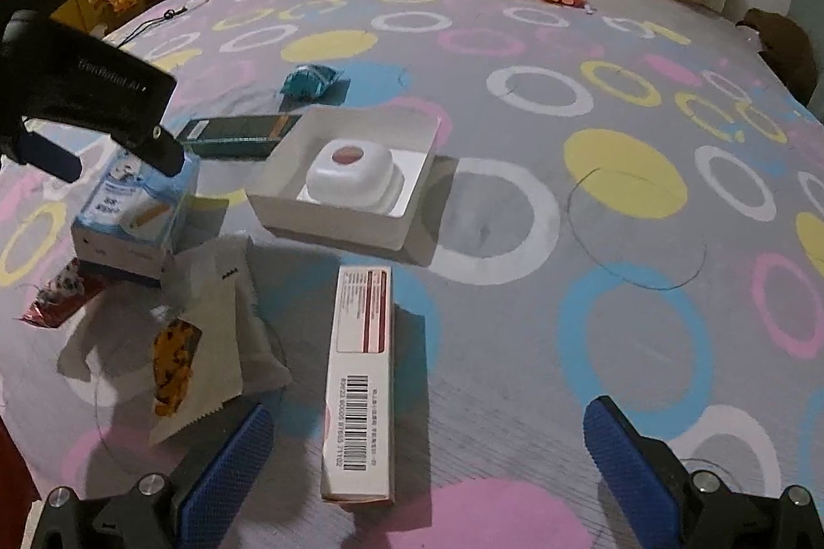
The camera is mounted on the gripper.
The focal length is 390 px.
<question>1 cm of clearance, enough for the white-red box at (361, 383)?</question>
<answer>No.</answer>
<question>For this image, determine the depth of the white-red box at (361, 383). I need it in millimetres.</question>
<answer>138 mm.</answer>
